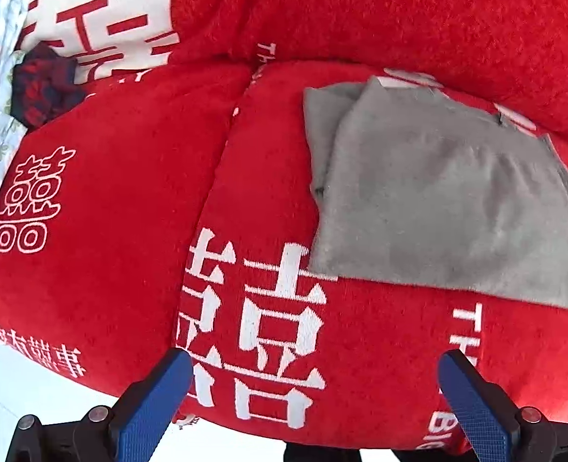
depth to the point at (x=461, y=376) (mm): 79
the point at (x=400, y=98) z-depth (mm): 371
closer to camera (the point at (x=429, y=121) vs the point at (x=389, y=224)): point at (x=389, y=224)
distance camera to the point at (x=212, y=139) (mm): 394
the point at (x=370, y=20) depth from viewpoint (mm): 310
the point at (x=521, y=330) z-depth (mm): 267
range the point at (x=400, y=98) to the point at (x=429, y=121) (mm): 55
true distance the point at (x=389, y=224) to the point at (x=212, y=139) (mm): 260
